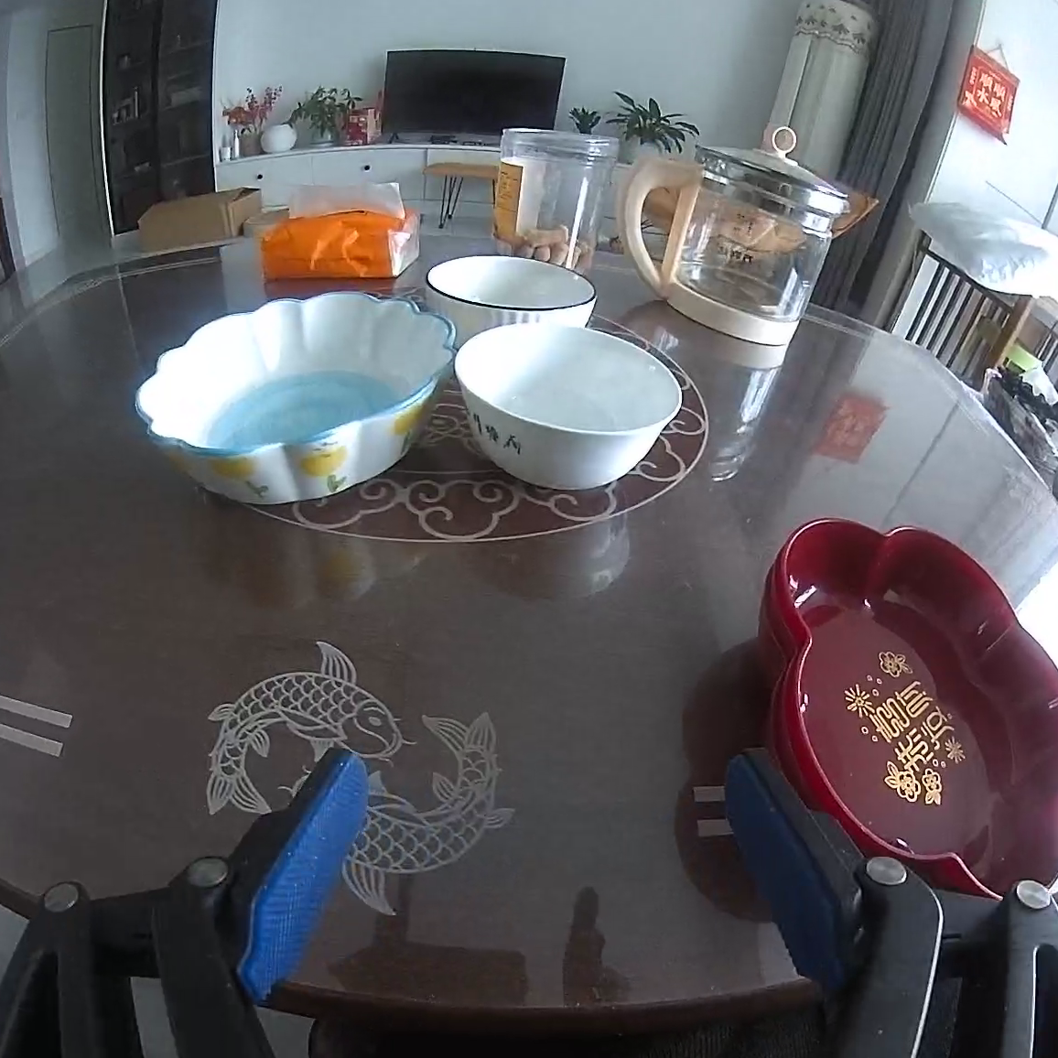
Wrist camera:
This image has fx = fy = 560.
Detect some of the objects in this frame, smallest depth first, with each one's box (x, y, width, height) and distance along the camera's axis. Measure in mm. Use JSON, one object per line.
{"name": "white bowl", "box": [135, 292, 319, 211], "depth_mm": 295}
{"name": "white bowl", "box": [455, 323, 226, 167], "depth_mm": 298}
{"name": "white bowl", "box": [426, 255, 171, 91], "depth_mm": 360}
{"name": "glass teapot", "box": [619, 127, 229, 218], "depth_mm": 399}
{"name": "clear plastic jar", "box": [493, 129, 126, 142], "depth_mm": 420}
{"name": "orange tissue pack", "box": [260, 209, 159, 71], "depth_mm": 425}
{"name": "cardboard box", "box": [138, 189, 124, 64], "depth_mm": 1863}

